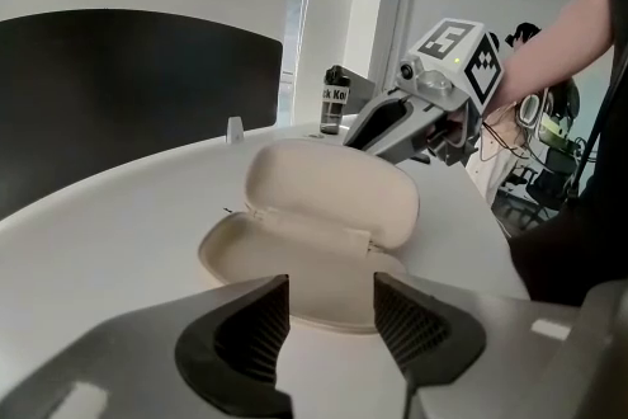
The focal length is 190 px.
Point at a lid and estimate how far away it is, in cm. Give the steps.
Position in the image: (333, 184)
Edges: (251, 164), (418, 213)
Size in pixels = √((418 − 251)² + (213 − 164)²) = 174 px
True size ≈ 18.8 cm
Distance = focal length × true size / size in pixels = 190 × 18.8 / 174 = 20.5 cm
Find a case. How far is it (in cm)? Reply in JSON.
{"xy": [325, 219], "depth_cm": 19.9}
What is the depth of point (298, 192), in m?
0.21
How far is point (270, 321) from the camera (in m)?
0.09
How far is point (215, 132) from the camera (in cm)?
36.9
